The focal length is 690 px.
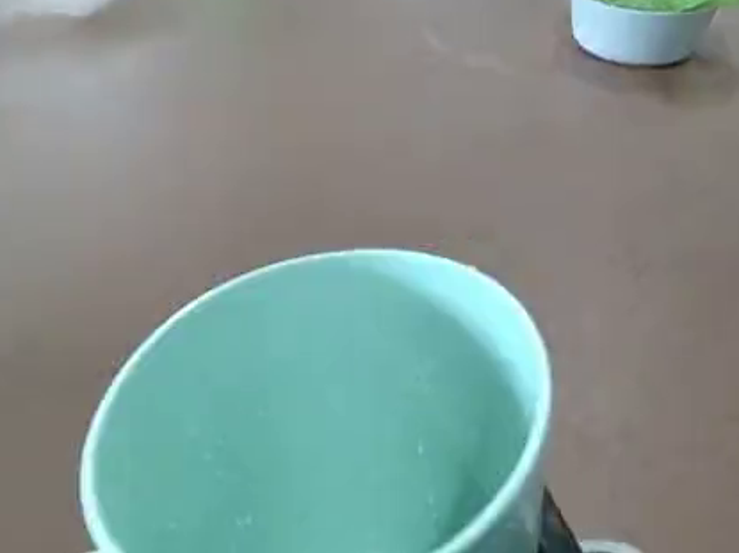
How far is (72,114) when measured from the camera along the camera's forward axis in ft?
1.532

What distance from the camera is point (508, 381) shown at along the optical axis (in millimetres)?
127

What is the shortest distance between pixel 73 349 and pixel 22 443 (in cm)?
4.8

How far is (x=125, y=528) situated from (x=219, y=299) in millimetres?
43

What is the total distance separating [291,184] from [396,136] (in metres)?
0.083

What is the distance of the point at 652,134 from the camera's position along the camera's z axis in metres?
0.434

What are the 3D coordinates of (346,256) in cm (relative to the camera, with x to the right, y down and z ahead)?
(-0.4, -0.4, 13.8)

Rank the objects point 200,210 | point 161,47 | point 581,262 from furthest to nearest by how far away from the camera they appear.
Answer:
point 161,47 → point 200,210 → point 581,262

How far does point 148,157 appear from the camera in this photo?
1.383ft

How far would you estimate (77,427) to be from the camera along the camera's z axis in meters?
0.267

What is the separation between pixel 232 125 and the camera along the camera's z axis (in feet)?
1.485

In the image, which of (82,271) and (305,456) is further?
(82,271)

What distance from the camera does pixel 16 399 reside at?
0.279 metres

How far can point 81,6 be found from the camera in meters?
0.634

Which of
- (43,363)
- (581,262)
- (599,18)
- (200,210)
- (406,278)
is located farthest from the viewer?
(599,18)

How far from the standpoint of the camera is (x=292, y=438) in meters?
0.152

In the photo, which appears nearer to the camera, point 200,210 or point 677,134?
point 200,210

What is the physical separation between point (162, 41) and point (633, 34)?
1.225 ft

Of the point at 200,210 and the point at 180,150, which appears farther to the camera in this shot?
the point at 180,150

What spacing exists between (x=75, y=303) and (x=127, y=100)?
21.3 centimetres

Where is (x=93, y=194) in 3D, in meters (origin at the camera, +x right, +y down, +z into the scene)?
(-0.153, -0.046, 0.391)

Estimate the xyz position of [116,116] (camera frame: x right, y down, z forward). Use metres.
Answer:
(-0.167, -0.107, 0.464)

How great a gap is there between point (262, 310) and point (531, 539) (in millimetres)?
68
